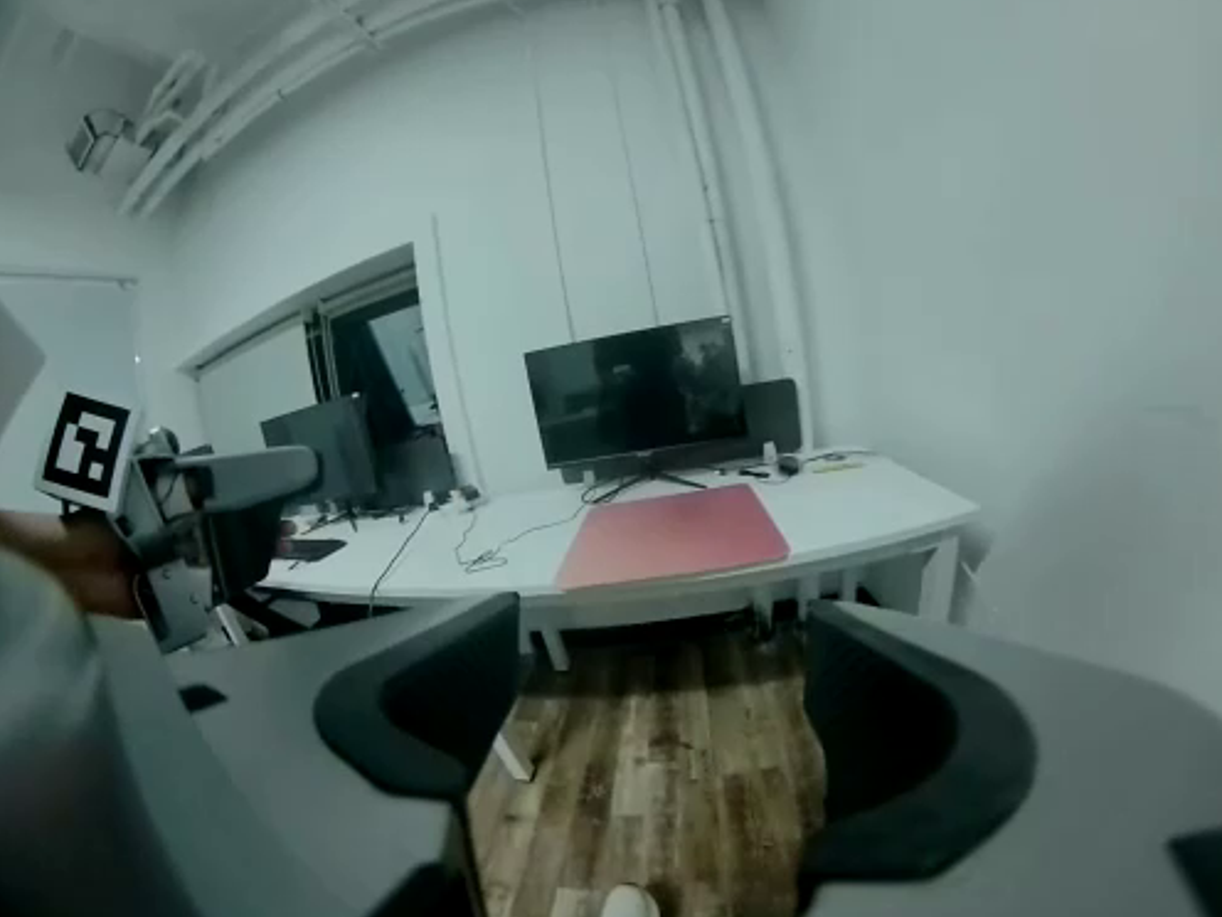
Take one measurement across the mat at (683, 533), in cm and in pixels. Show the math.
Real size ≈ 44.9 cm
Opposite edges: (570, 548), (773, 522)
Size in pixels = √((773 - 570)² + (548 - 522)²) = 205 px
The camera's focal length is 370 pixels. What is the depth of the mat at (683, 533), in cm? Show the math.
Distance from the camera = focal length · real size / size in pixels = 370 · 44.9 / 205 = 81.0 cm
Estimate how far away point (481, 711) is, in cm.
6.4
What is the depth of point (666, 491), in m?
1.075
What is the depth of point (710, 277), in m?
1.170
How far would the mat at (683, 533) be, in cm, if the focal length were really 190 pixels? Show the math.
Distance from the camera = focal length · real size / size in pixels = 190 · 44.9 / 205 = 41.6 cm
